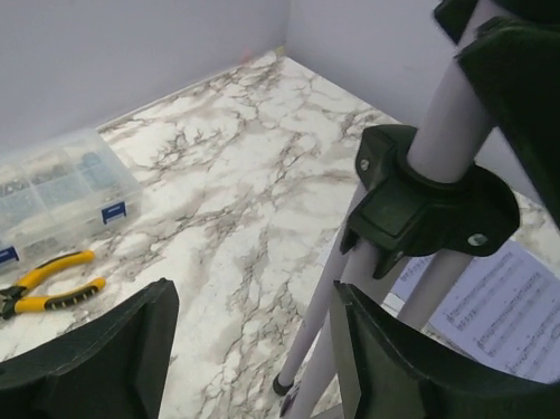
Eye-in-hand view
Checking point 68,220 against point 297,78, the farther from the camera turns out to be point 297,78.
Point 229,152 appears at a camera distance of 25.1 in.
In camera coordinates, point 502,8 has a depth of 4.0 in.
From where the picture was taken, point 297,267 is about 20.4 in away.
The z-distance from the camera to point 206,168 is 23.9 in.
From the viewpoint of this photo, point 55,211 is 18.3 in away.
Point 55,211 and point 297,78 are 19.8 in apart.
